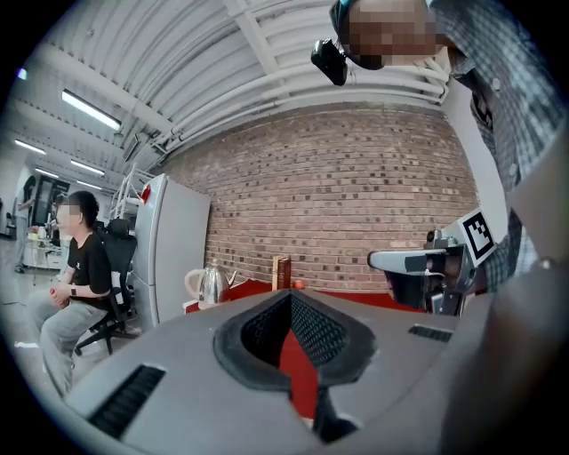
Please tell me whether point (315, 212) or point (246, 163) is farther from the camera. point (246, 163)
How far does the camera sit from point (298, 147)? (Unit: metres) Leave out the unit. 1.12
Estimate the distance that separates point (298, 147) and point (256, 179). (Unit: metres) Leave out the unit. 0.49
How far from the camera would you say point (256, 246) is? (Unit: metres) Leave out the unit. 1.10
i need the depth for point (222, 192)
(Unit: metres) Leave out the unit. 1.32
Let me know the depth of point (240, 149). (Unit: metres) Leave out the unit. 1.34
